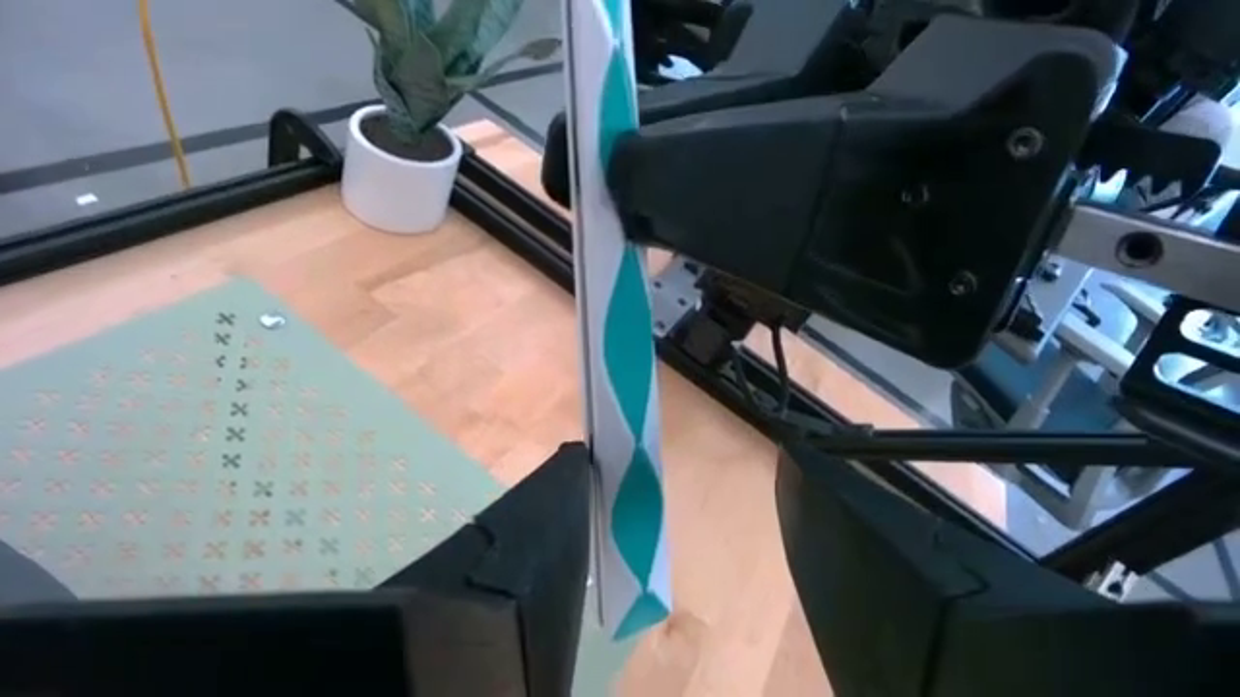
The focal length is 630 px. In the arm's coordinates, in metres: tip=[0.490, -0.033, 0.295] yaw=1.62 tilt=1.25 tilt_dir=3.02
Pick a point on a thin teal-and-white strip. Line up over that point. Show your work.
Thin teal-and-white strip: at (619, 349)
Where the gripper would land: (671, 478)
Error right in the picture ≈ -0.020 m
Error up in the picture ≈ 0.005 m
Picture right, in the arm's axes = (cos(yaw), sin(yaw)) = (cos(1.62), sin(1.62)) = (-0.049, 0.999)
Picture up, in the arm's axes = (-sin(yaw), cos(yaw)) = (-0.999, -0.049)
Move = error right * picture right + error up * picture up = -0.020 * (-0.049, 0.999) + 0.005 * (-0.999, -0.049) = (-0.004, -0.020) m
Goal = tip + move = (0.490, -0.033) + (-0.004, -0.020) = (0.486, -0.053) m
Distance to move = sqrt((-0.004)^2 + (-0.020)^2) = 0.02040 m
Lined up before the move (within 0.02 m)? 0.02040 >= 0.02, so no
